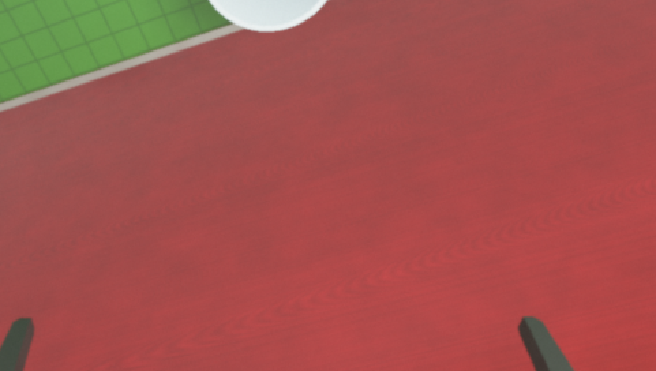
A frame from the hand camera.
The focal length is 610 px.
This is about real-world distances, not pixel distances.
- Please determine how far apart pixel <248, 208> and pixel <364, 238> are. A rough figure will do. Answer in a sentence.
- Pixel <364, 238> lies at a distance from pixel <248, 208> of about 0.17 meters.
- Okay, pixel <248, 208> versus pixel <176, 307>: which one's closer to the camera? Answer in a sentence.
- Looking at pixel <248, 208> and pixel <176, 307>, the camera sits closer to pixel <176, 307>.
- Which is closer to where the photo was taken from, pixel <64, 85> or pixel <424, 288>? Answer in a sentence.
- Of pixel <64, 85> and pixel <424, 288>, the shallower in depth is pixel <424, 288>.
